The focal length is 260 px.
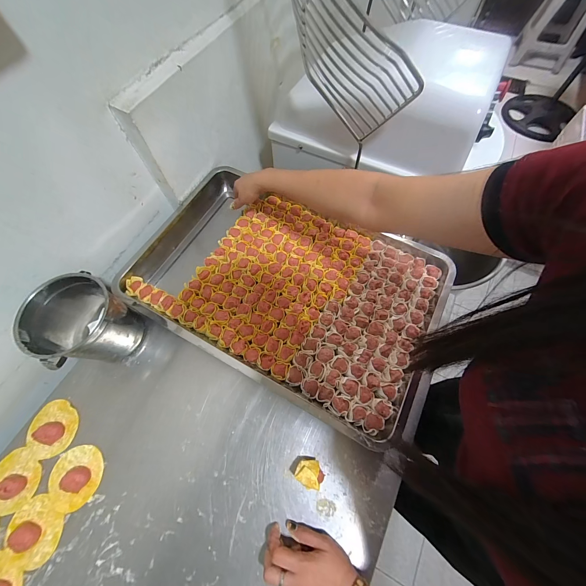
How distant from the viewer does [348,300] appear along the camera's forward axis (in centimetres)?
49.7

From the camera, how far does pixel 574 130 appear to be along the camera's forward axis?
139.2 centimetres

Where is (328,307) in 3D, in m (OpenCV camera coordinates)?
(0.069, 0.028, 0.494)

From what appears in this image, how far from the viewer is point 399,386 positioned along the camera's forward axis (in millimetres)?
438

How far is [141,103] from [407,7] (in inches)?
26.31

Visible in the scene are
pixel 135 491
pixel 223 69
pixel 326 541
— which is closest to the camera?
pixel 326 541

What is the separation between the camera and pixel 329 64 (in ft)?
1.420

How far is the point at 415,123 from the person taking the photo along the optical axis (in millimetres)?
478

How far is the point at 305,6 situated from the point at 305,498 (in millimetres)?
752

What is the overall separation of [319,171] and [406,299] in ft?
0.935

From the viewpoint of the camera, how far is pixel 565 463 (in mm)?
157

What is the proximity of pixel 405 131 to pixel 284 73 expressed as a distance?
1.370 feet

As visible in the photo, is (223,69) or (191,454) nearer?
(191,454)

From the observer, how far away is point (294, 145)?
2.076 feet

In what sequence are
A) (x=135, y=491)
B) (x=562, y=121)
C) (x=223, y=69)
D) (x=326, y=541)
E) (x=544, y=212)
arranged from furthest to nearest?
(x=562, y=121) → (x=223, y=69) → (x=135, y=491) → (x=326, y=541) → (x=544, y=212)

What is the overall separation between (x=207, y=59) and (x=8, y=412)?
2.414 feet

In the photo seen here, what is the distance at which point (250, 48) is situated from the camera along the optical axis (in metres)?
0.558

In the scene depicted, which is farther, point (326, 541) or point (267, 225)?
point (267, 225)

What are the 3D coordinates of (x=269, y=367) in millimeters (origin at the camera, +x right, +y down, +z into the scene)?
(-42, 132, 454)

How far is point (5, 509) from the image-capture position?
0.399 m

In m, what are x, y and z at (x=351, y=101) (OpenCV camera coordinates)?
(0.107, -0.352, 0.470)

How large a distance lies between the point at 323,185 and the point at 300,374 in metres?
0.313

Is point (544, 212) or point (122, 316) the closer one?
point (544, 212)
